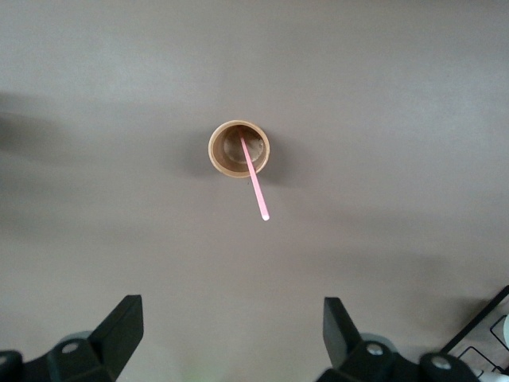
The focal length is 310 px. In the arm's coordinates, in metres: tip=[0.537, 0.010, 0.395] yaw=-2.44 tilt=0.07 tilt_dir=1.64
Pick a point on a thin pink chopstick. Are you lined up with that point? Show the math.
Thin pink chopstick: at (260, 199)
Spot straight below the gripper: (256, 188)
Offset right in the picture ≈ 0.011 m
Offset up in the picture ≈ 0.016 m (as if seen from straight overhead; perspective puts the point's pixel below the landing spot)
Picture right, in the arm's axes = (cos(yaw), sin(yaw)) = (cos(-2.44), sin(-2.44)) = (-0.764, -0.645)
Picture up, in the arm's axes = (-sin(yaw), cos(yaw)) = (0.645, -0.764)
Move = offset right * picture right + offset up * picture up = 0.011 * (-0.764, -0.645) + 0.016 * (0.645, -0.764) = (0.002, -0.019) m
Target = tip + move = (0.537, 0.010) + (0.002, -0.019) = (0.539, -0.009) m
Length of the move = sqrt(0.002^2 + (-0.019)^2) = 0.019 m
Lined up (within 0.02 m)? 0.019 < 0.02, so yes
